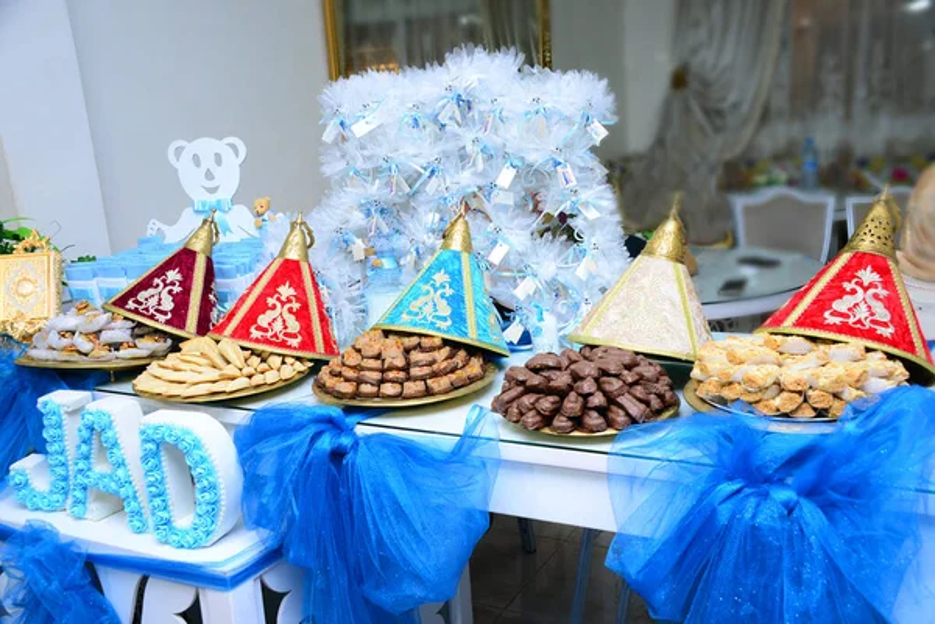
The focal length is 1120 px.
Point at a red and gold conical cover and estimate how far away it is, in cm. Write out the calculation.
Location: (282, 306)
Edge pixels: (270, 350), (306, 223)
Size in the image = √((306 - 270)² + (350 - 223)²) = 132 px
True size ≈ 26.2 cm
Depth = focal length · true size / size in the image = 1120 · 26.2 / 132 = 222.3 cm
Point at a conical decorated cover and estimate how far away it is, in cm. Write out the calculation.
Location: (652, 303)
Edge pixels: (625, 348), (678, 200)
Size in the image = √((678 - 625)² + (348 - 200)²) = 157 px
True size ≈ 28.5 cm
Depth = focal length · true size / size in the image = 1120 · 28.5 / 157 = 203.3 cm
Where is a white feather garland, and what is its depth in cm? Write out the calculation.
Location: (479, 169)
Edge pixels: (326, 175), (613, 194)
Size in the image = √((613 - 326)² + (194 - 175)²) = 288 px
True size ≈ 59.9 cm
Depth = focal length · true size / size in the image = 1120 · 59.9 / 288 = 232.9 cm
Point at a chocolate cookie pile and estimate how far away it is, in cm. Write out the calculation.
Location: (585, 390)
Edge pixels: (497, 395), (670, 386)
Size in the image = √((670 - 497)² + (395 - 386)²) = 173 px
True size ≈ 29.0 cm
Depth = focal length · true size / size in the image = 1120 · 29.0 / 173 = 187.7 cm
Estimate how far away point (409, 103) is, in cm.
232.2
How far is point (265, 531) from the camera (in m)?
2.03
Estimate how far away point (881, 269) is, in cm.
192.3
